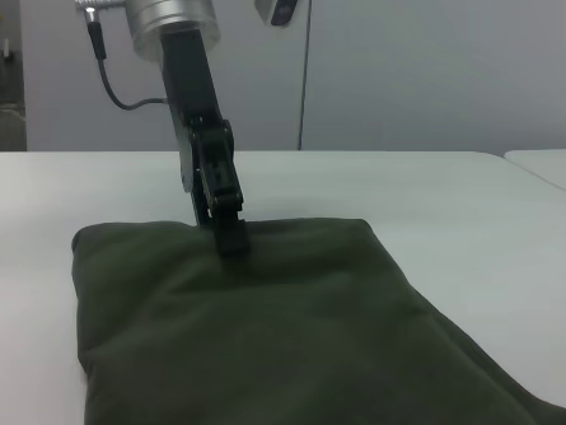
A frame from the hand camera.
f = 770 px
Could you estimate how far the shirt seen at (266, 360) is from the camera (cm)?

The shirt seen at (266, 360) lies at roughly 36.1 cm from the camera.

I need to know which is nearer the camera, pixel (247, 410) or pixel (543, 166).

Between pixel (247, 410) and pixel (543, 166), the one more in the foreground is pixel (247, 410).

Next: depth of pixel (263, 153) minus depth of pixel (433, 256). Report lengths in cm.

Depth-wise, pixel (263, 153) exceeds pixel (433, 256) by 24.6 cm.

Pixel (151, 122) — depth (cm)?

The range from the camera to pixel (151, 122) is 104.3 cm.

